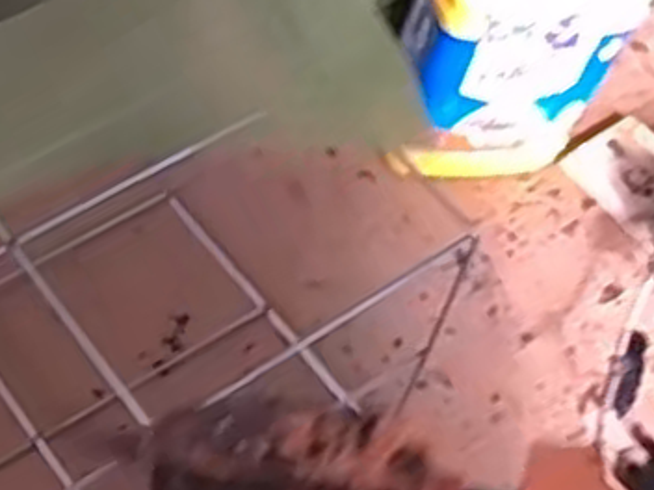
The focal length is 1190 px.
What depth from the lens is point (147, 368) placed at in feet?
2.912

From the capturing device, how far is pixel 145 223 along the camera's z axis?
93.8 centimetres

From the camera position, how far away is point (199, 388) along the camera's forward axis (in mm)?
891

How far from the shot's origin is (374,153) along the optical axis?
3.239 feet

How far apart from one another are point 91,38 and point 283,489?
0.529 metres

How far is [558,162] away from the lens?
1.056 metres

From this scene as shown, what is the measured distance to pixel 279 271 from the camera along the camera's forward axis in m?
0.948

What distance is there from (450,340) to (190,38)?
0.302 meters

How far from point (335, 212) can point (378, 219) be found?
35mm

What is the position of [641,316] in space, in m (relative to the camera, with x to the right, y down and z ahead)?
(0.235, 0.056, 0.975)

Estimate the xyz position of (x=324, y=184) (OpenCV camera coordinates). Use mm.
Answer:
(-5, -48, 976)

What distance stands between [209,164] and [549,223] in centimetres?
27.8

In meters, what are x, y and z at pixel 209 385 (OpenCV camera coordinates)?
(-0.089, 0.105, 0.893)

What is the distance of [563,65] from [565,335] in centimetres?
20.3

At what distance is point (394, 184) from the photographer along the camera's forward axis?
99.1cm

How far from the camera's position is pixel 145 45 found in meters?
0.885

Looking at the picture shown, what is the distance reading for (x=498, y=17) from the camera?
2.855 feet
